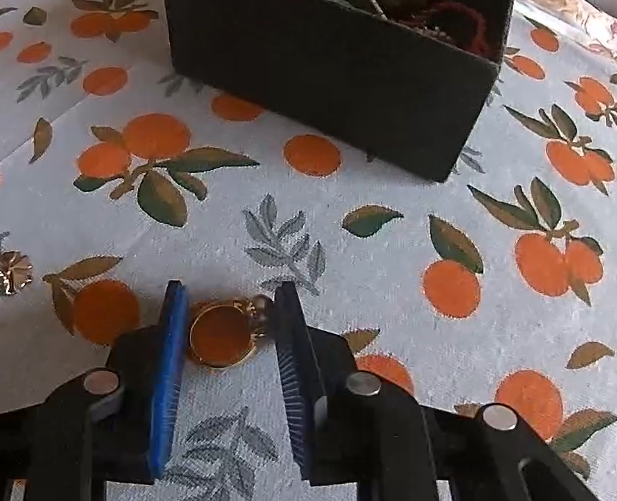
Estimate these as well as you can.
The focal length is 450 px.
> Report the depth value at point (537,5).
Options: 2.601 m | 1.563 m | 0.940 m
0.940 m
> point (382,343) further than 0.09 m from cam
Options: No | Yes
Yes
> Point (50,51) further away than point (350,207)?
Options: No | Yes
Yes
